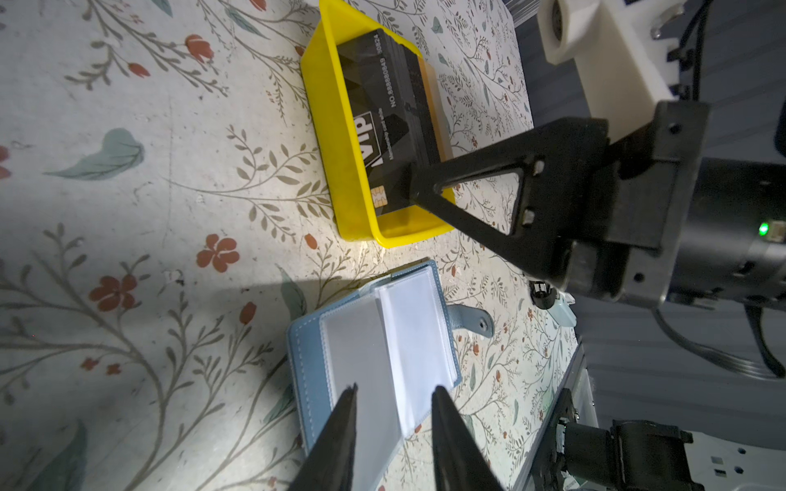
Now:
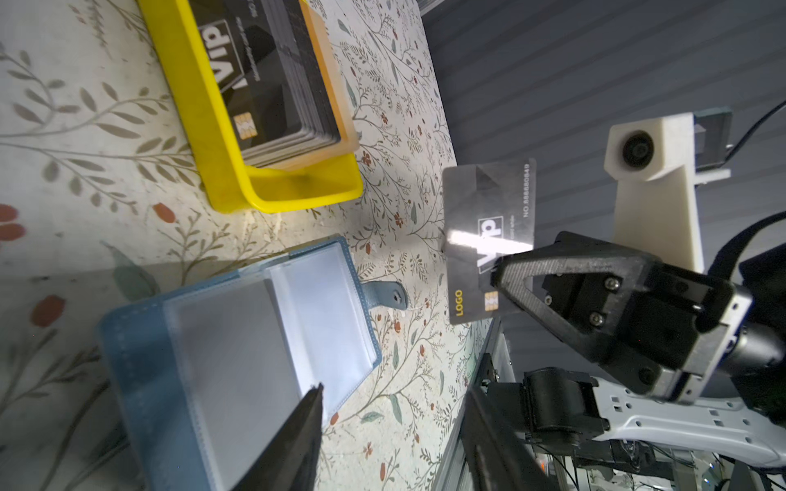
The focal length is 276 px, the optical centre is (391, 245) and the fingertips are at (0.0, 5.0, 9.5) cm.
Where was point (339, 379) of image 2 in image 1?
[425, 393]
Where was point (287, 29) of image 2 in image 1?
[409, 88]
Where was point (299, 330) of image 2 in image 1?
[397, 345]
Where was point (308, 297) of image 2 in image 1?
[405, 315]
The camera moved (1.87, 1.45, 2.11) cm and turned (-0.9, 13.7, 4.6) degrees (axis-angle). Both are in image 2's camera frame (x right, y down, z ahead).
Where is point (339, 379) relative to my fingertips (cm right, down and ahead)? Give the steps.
Same point in image 1: (425, 393)
Lens distortion: small
Corrected for the turn = (425, 393) rotated by (0.9, -13.7, -4.6) degrees = (370, 386)
Parallax in x = 370 − 339 = 31 px
Pixels from centre = 370 − 391 = -21 px
Depth = (focal length × move right − pixels from centre × move ahead) ÷ parallax = (276 × 1.87 − (-21) × 2.11) ÷ 31 = (516.12 − (-44.31)) ÷ 31 = 560.43 ÷ 31 = 18.1 cm
Right of the camera ≈ -3.4 cm
Down from the camera ≈ 8.2 cm
Offset = (right, down, depth) − fingertips = (-3.4, 8.2, 18.1) − (0.0, 5.0, 9.5) = (-3.4, 3.2, 8.6) cm
Between the fingers? no
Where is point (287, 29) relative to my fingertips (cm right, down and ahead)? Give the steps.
Same point in image 1: (409, 88)
Lens distortion: small
Corrected for the turn = (409, 88) rotated by (0.9, -13.7, -4.6) degrees = (329, 81)
Parallax in y = 81 − 29 = 52 px
Pixels from centre = 81 − 245 = -164 px
Depth = (focal length × move down − pixels from centre × move ahead) ÷ parallax = (276 × 1.45 − (-164) × 2.11) ÷ 52 = (400.2 − (-346.04)) ÷ 52 = 746.24 ÷ 52 = 14.4 cm
Right of the camera ≈ -5.4 cm
Down from the camera ≈ -10.6 cm
Offset = (right, down, depth) − fingertips = (-5.4, -10.6, 14.4) − (0.0, 5.0, 9.5) = (-5.4, -15.6, 4.9) cm
Between the fingers? no
